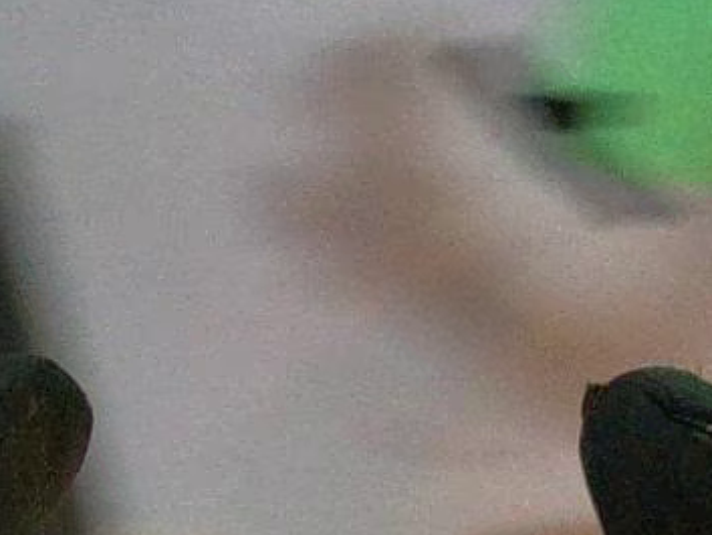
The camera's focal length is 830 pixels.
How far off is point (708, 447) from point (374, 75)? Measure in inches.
Around 14.5 inches.
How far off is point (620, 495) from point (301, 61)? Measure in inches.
Around 14.7 inches.
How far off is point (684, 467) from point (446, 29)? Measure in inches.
Around 13.7 inches.
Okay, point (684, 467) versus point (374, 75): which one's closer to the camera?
The nearer one is point (684, 467).
